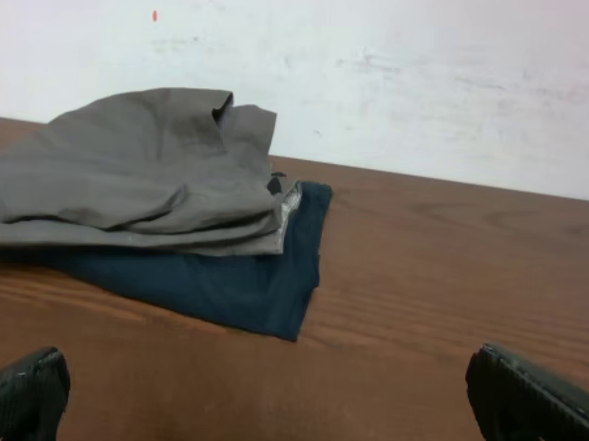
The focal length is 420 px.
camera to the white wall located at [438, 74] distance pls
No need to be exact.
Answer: 56 centimeters
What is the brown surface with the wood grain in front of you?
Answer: A wooden tabletop
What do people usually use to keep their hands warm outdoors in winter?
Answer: Gloves or mittens
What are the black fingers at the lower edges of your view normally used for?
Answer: They are gripper fingers, used for grasping and holding objects.
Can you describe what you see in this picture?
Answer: A grey piece of fabric lies crumpled on top of a dark blue one on a brown wooden surface, with a white wall behind and black gripper fingers at the lower corners.
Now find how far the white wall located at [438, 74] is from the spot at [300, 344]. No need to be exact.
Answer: 42 centimeters
